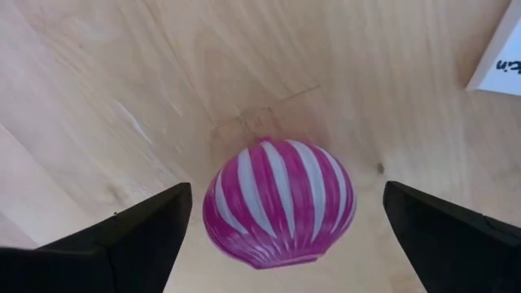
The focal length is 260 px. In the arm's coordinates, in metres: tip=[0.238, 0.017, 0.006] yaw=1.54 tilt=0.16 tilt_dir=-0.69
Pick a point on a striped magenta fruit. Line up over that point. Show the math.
Striped magenta fruit: at (278, 203)
Going straight down, the gripper lands at: (287, 192)
Error right in the image ≈ -0.003 m
Error up in the image ≈ 0.014 m, ignoring height (the point only appears below the landing spot because of the viewpoint)
Image right, in the arm's axes = (cos(yaw), sin(yaw)) = (cos(1.54), sin(1.54)) = (0.031, 1.000)
Image up, in the arm's axes = (-sin(yaw), cos(yaw)) = (-1.000, 0.031)
Move = error right * image right + error up * image up = -0.003 * (0.031, 1.000) + 0.014 * (-1.000, 0.031) = (-0.014, -0.003) m
New position = tip + move = (0.238, 0.017) + (-0.014, -0.003) = (0.224, 0.014) m
Distance to move = sqrt((-0.014)^2 + (-0.003)^2) = 0.014 m
Lined up before moving (within 0.02 m)? 0.014 < 0.02, so yes
